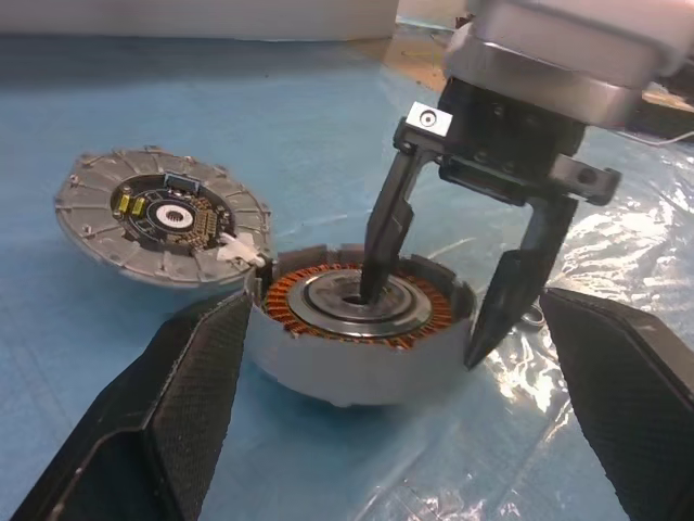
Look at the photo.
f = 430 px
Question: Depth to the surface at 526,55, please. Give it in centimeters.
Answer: 11.0 cm.

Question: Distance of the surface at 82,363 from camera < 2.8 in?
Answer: No.

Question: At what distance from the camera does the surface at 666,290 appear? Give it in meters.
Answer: 0.312 m.

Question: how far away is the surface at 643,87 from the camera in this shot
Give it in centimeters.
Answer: 11.5 cm.

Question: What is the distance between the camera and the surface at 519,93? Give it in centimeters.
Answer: 11.9 cm.

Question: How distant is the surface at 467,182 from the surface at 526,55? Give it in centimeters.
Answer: 6.7 cm.

